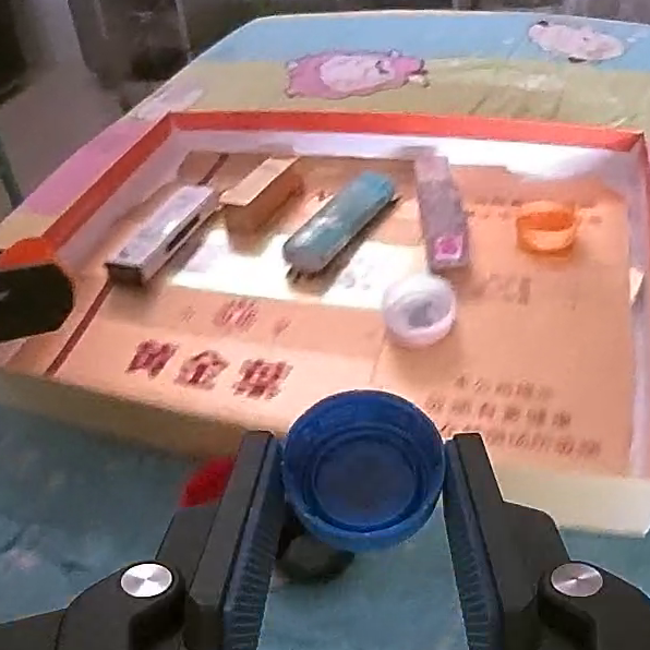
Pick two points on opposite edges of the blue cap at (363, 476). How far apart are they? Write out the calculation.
True size ≈ 3.1 cm
Edge pixels: (363, 390), (363, 551)
Size in the image = 551 - 390 = 161 px
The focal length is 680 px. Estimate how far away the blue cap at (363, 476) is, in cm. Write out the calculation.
Distance from the camera = focal length × true size / size in the image = 680 × 3.1 / 161 = 13.1 cm
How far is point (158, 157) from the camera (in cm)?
41.8
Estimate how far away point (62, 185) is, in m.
0.430
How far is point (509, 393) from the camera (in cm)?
25.5
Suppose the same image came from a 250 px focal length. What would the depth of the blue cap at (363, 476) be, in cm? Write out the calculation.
Distance from the camera = focal length × true size / size in the image = 250 × 3.1 / 161 = 4.8 cm
